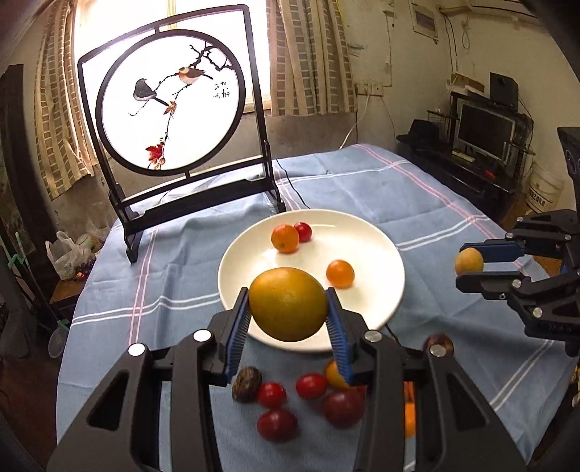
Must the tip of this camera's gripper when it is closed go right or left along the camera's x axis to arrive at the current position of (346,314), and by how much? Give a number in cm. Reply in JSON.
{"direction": "right", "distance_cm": 2.7}

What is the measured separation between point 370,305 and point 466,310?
0.497 feet

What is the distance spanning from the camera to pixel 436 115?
3.424ft

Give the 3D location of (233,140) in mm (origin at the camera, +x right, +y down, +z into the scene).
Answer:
(-270, -495, 1028)

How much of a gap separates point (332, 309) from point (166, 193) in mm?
632

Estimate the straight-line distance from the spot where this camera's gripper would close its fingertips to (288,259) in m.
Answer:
0.213

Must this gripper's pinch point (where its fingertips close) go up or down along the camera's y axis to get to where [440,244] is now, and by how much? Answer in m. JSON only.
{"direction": "up", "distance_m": 0.025}

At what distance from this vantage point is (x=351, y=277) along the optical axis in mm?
278

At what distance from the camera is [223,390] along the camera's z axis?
0.196 meters

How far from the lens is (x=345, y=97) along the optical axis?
34.15 inches

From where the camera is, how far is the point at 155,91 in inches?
11.29

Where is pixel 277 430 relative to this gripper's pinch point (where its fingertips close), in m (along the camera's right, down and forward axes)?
(-0.008, 0.131, 0.010)

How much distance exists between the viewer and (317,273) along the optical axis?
1.040 ft

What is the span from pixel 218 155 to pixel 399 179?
0.873 m

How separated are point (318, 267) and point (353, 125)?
3.565 ft

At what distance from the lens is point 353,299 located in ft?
0.897

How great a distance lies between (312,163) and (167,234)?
1.487 ft

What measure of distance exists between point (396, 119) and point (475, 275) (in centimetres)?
140.4

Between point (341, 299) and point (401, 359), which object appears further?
point (341, 299)

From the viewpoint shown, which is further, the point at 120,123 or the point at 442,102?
the point at 442,102

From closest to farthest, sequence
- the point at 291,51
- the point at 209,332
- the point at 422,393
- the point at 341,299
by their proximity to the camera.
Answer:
the point at 422,393, the point at 209,332, the point at 341,299, the point at 291,51

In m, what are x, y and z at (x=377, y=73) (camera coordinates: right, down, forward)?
(0.530, -0.960, 0.952)

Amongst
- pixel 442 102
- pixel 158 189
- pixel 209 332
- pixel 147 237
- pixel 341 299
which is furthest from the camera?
pixel 442 102

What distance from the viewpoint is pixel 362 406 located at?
6.01 inches

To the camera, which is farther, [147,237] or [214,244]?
[147,237]

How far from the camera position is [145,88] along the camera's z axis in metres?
0.273

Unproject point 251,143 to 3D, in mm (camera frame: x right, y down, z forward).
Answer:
(-182, -488, 1067)
